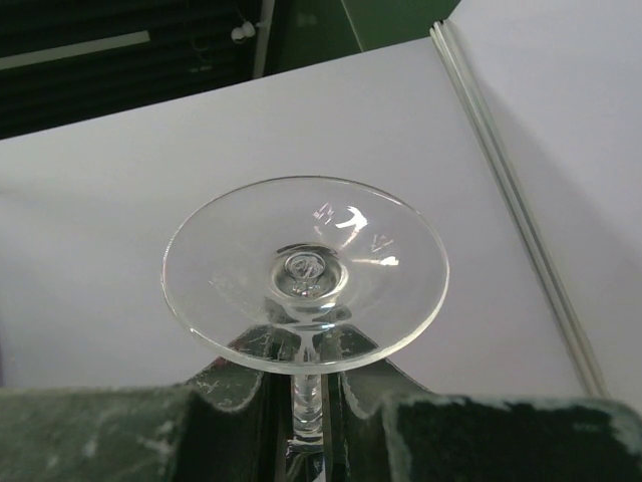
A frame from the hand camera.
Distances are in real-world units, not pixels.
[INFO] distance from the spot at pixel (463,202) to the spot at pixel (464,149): 11.5 cm
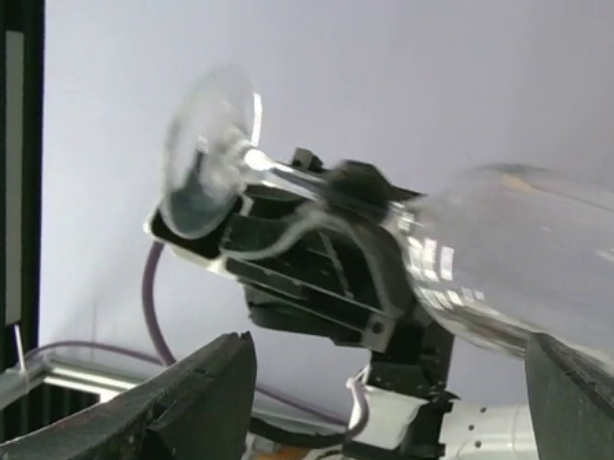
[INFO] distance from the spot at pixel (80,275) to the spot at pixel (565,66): 74.6 cm
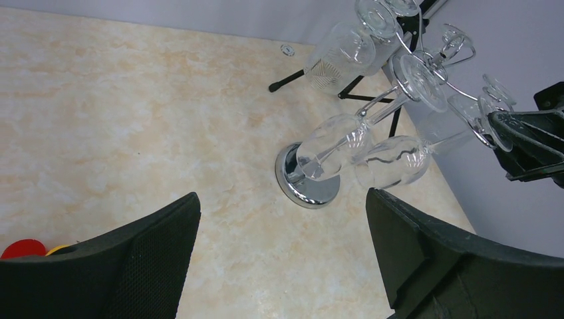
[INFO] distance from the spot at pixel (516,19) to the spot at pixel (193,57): 79.2 cm
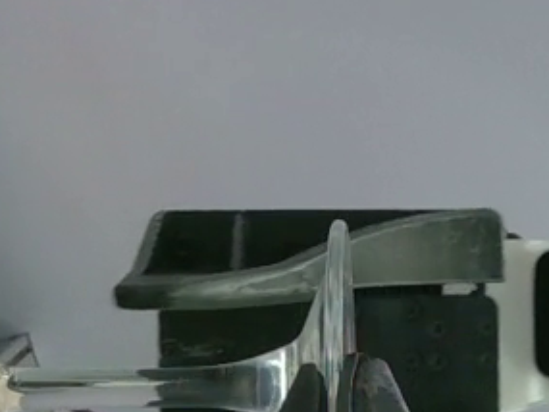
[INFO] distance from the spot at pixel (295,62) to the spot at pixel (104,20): 18.8 cm
